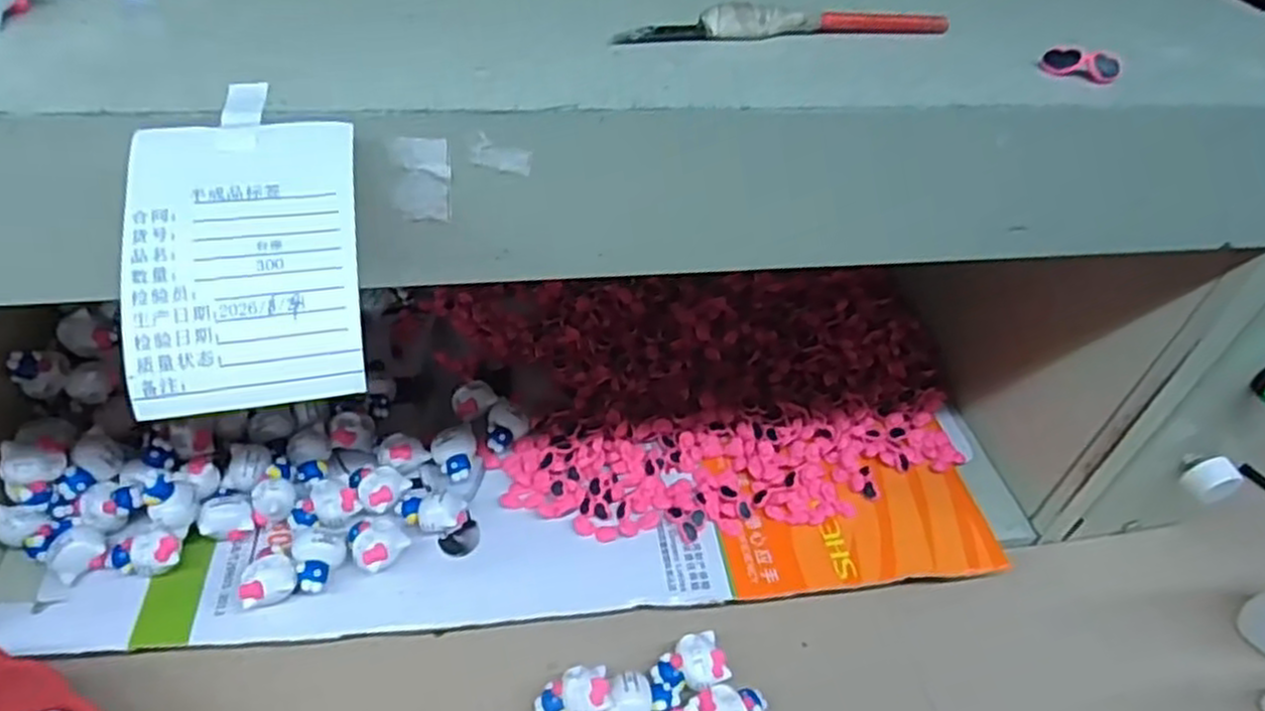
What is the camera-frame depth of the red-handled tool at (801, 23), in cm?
25.8
